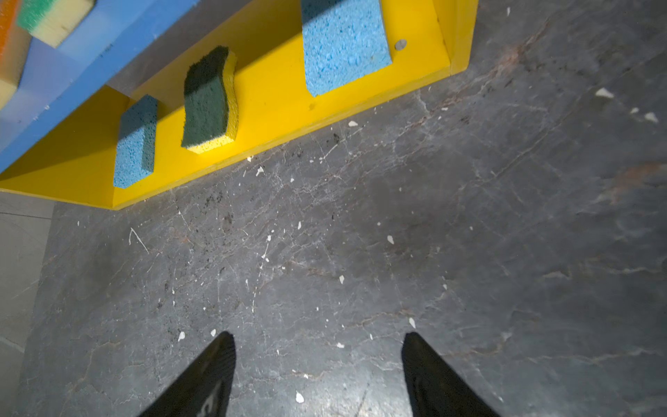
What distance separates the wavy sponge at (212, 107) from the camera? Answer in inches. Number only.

10.3

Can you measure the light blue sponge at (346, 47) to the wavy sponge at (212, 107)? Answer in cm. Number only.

15.8

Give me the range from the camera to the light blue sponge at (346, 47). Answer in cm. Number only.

20.5

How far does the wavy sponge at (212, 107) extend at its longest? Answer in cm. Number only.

11.7

